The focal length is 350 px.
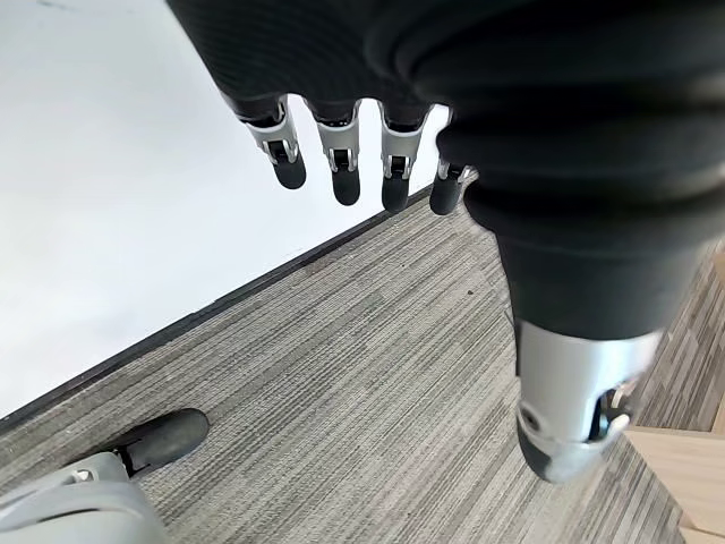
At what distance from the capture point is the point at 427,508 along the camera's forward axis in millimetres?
630

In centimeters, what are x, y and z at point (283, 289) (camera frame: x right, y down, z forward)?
(-15.4, -0.3, 61.9)

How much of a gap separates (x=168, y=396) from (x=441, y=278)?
0.56m

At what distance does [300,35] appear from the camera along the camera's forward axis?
2.55 inches

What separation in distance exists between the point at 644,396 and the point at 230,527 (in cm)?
117.1

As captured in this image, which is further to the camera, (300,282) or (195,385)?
(300,282)

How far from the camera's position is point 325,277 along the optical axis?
2.160 feet

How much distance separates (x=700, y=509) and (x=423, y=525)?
29.84 inches

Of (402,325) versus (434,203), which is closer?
(434,203)

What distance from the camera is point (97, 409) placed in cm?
48.1

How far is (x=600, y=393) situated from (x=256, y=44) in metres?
0.10

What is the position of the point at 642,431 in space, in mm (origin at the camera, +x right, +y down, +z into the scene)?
(632, 326, 826)

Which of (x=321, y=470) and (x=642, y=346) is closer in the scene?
(x=642, y=346)

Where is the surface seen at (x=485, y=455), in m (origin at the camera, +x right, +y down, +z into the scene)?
(0.231, 0.331, 0.718)

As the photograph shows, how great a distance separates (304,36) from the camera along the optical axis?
65 millimetres

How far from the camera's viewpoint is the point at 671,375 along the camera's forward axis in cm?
118.6

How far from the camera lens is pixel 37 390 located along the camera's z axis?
0.42 m

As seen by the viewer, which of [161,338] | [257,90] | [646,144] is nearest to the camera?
[646,144]

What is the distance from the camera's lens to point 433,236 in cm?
80.4

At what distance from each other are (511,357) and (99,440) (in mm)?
778

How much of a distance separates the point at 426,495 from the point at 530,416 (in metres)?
0.65

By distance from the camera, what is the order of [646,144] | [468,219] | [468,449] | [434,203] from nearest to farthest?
[646,144], [434,203], [468,449], [468,219]

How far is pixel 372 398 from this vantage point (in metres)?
0.64
